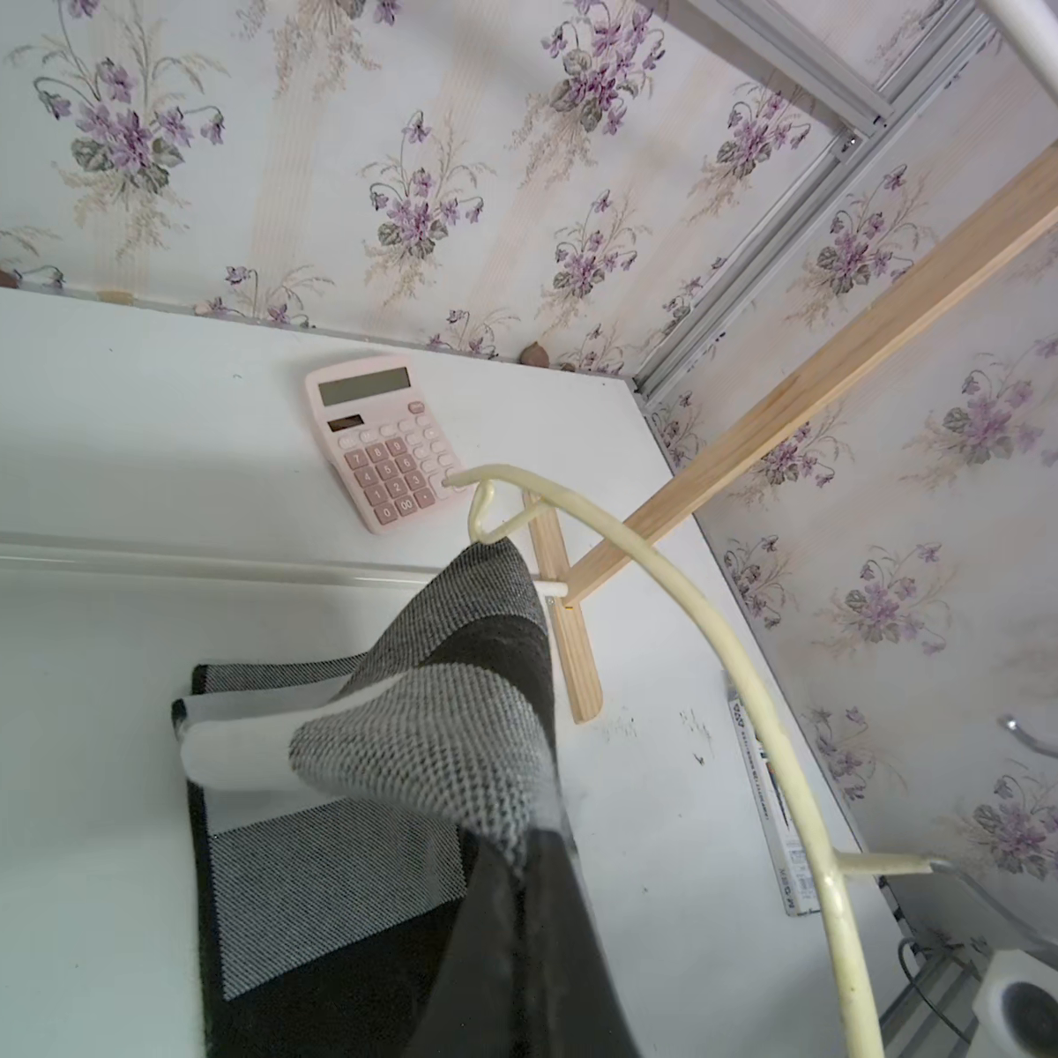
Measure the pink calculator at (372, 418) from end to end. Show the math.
True size ≈ 14.7 cm
Edges: (345, 362), (421, 516)
Size in pixels = √((421 − 345)² + (516 − 362)²) = 172 px
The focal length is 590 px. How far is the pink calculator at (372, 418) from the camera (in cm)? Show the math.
Depth = focal length × true size / size in pixels = 590 × 14.7 / 172 = 50.4 cm
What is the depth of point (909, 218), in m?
0.650
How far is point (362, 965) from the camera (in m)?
0.343
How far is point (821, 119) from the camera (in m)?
0.648
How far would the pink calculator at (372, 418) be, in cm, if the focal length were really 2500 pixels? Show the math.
Depth = focal length × true size / size in pixels = 2500 × 14.7 / 172 = 213.7 cm
